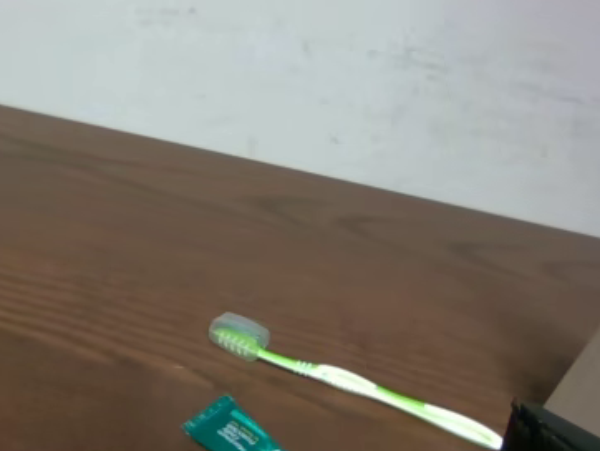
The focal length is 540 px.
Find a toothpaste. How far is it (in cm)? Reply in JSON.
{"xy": [222, 428], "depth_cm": 29.0}
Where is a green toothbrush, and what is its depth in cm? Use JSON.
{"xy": [237, 334], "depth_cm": 35.4}
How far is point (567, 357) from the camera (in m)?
0.409
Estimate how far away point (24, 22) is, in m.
0.587
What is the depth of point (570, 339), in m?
0.432
